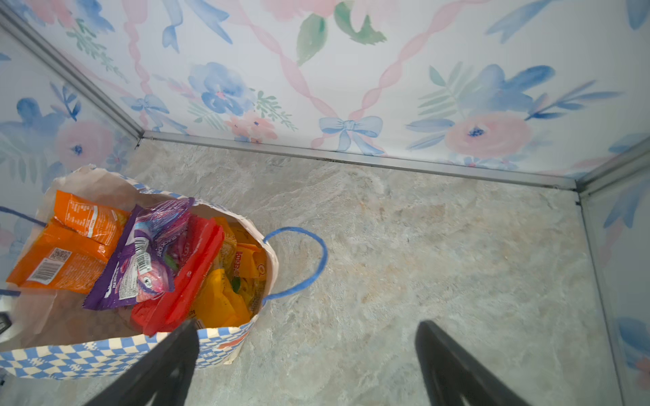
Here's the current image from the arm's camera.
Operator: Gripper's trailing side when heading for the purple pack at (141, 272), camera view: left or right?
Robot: Right
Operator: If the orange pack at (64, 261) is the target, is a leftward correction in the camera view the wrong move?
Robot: No
